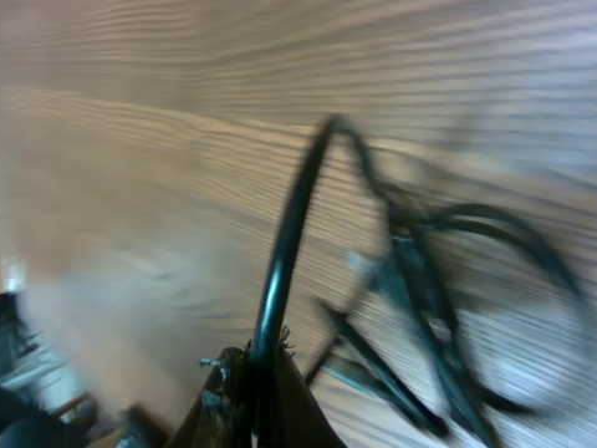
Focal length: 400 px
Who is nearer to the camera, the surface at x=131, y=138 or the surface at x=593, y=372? The surface at x=593, y=372.
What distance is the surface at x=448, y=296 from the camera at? 23.3 centimeters.
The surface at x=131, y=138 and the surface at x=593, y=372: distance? 39.9 centimeters.
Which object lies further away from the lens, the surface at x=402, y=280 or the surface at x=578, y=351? The surface at x=402, y=280.
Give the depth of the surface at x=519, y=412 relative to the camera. 22.1 centimeters.
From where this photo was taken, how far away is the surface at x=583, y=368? 20.0 centimeters.
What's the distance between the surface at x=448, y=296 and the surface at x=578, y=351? 6.2 centimeters.
